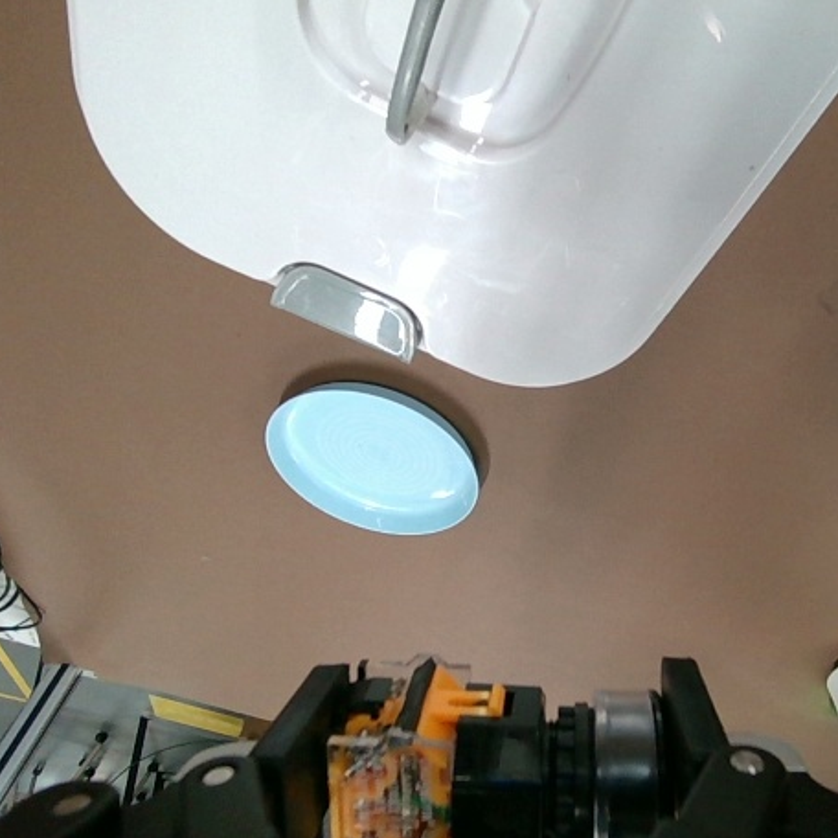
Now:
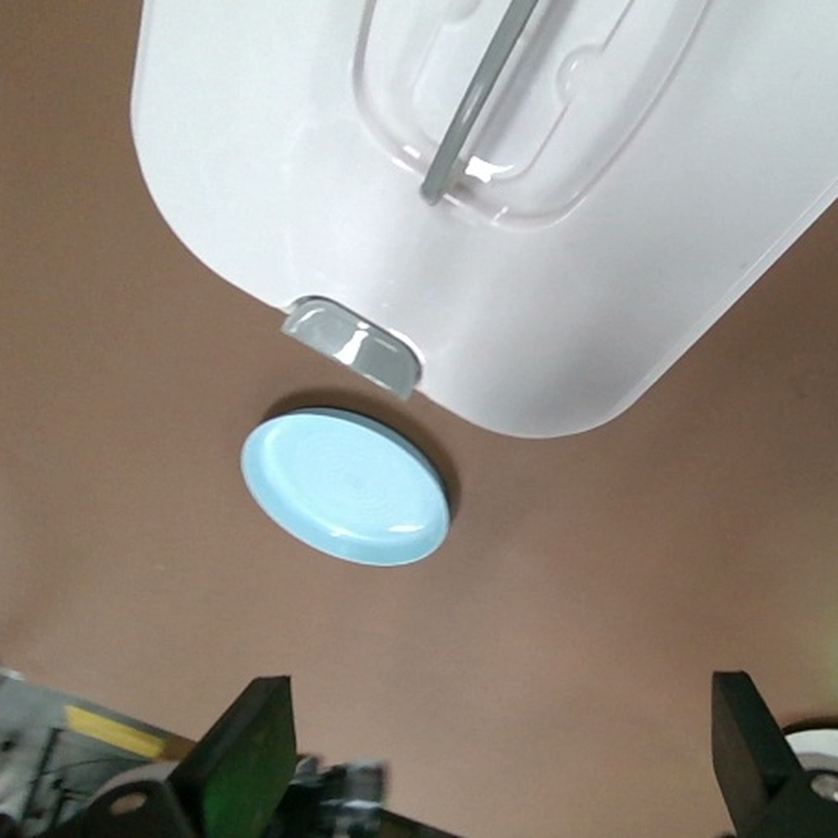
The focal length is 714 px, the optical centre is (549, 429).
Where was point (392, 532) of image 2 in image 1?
[425, 499]
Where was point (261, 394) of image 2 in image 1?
[274, 376]
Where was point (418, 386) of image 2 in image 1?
[420, 346]
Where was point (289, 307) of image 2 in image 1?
[275, 278]
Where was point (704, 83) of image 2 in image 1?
out of view
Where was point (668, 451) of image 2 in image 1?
[695, 386]
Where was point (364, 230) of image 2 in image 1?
[338, 184]
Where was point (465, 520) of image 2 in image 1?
[496, 480]
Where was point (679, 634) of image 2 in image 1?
[726, 572]
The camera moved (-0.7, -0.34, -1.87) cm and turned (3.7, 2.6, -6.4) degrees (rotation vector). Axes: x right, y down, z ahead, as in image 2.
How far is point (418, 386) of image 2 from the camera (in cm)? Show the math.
Match in image 1: (420, 346)
Lens distortion: small
With the camera's turn undone = (420, 346) rotated by (-3.7, -2.6, 6.4) degrees = (395, 376)
Parallax in x = 395 − 418 = -23 px
Pixels from centre = 395 − 549 = -154 px
Depth = (focal length × move right − pixels from centre × move ahead) ÷ parallax = (714 × (-0.7) − (-154) × (-1.87)) ÷ (-23) = (-499.8 − 287.98) ÷ (-23) = -787.78 ÷ (-23) = 34.3 cm
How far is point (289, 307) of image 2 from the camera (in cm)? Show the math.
Match in image 1: (275, 278)
Lens distortion: small
With the camera's turn undone = (275, 278) rotated by (-3.7, -2.6, 6.4) degrees = (257, 292)
Parallax in x = 257 − 289 = -32 px
Pixels from centre = 257 − 549 = -292 px
Depth = (focal length × move right − pixels from centre × move ahead) ÷ parallax = (714 × (-0.7) − (-292) × (-1.87)) ÷ (-32) = (-499.8 − 546.04) ÷ (-32) = -1045.84 ÷ (-32) = 32.7 cm
